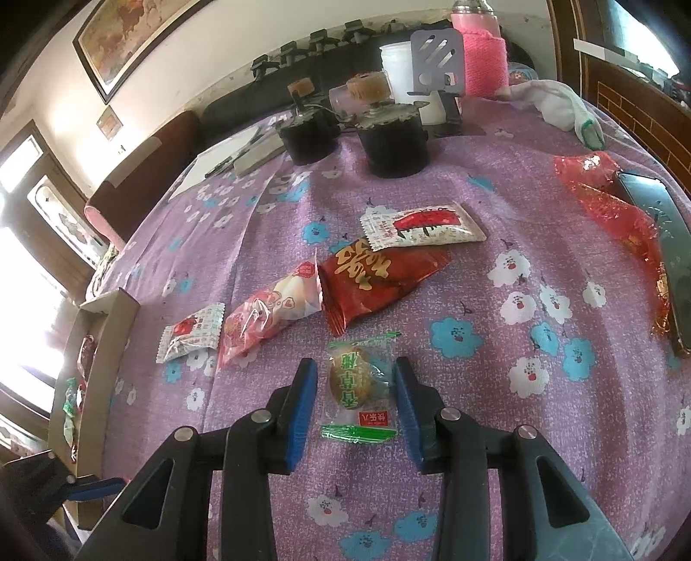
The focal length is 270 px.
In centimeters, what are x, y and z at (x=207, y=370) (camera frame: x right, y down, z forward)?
(-10.3, 5.2, 16.4)

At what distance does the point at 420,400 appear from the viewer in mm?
86

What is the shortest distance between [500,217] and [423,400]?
0.408ft

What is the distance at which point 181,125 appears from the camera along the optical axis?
3.832 ft

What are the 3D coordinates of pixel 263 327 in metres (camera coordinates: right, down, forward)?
(-0.052, 0.018, 0.149)

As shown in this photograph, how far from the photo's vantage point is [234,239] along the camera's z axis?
233mm

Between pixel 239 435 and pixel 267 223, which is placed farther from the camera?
pixel 267 223

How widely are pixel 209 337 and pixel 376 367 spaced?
0.126m

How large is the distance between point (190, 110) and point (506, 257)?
2.080 m

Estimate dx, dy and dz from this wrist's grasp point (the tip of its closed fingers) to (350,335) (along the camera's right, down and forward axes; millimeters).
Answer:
(-2, -15, 16)

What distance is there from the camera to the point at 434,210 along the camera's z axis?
162 mm

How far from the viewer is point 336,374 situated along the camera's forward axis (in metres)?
0.122

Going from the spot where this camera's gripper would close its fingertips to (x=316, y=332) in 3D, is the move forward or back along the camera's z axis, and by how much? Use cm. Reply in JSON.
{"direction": "forward", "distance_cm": 2.5}

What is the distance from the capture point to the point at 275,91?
1037 mm

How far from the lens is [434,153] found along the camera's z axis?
0.696 ft

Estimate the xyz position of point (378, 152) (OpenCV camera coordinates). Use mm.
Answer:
(22, -120, 196)

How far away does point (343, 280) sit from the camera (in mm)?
147

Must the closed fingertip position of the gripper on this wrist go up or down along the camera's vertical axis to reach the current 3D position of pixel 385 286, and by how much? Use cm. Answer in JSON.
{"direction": "up", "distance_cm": 4.2}

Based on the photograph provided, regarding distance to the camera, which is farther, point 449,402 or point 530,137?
point 530,137

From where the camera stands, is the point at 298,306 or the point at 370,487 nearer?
the point at 370,487

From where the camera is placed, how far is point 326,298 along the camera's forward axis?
0.146m

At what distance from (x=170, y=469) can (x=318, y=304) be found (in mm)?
105

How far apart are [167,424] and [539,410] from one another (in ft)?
0.767

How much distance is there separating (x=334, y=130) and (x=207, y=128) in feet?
5.047

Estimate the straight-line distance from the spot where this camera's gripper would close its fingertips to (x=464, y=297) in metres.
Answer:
0.070

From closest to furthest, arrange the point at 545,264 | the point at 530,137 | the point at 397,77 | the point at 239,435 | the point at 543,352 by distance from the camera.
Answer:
the point at 239,435 → the point at 543,352 → the point at 545,264 → the point at 530,137 → the point at 397,77

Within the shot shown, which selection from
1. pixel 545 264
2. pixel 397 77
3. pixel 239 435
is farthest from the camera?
pixel 397 77
